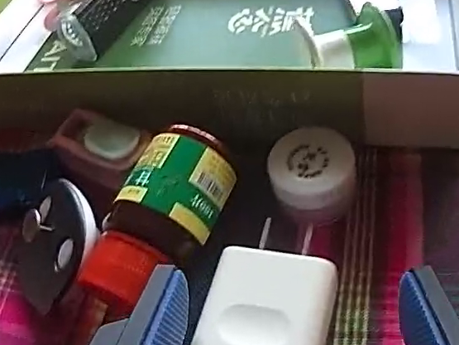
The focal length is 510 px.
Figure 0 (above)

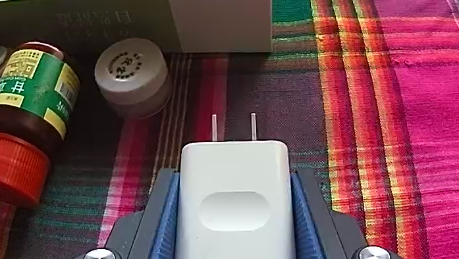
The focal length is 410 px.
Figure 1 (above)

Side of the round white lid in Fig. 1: left.
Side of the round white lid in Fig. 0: right.
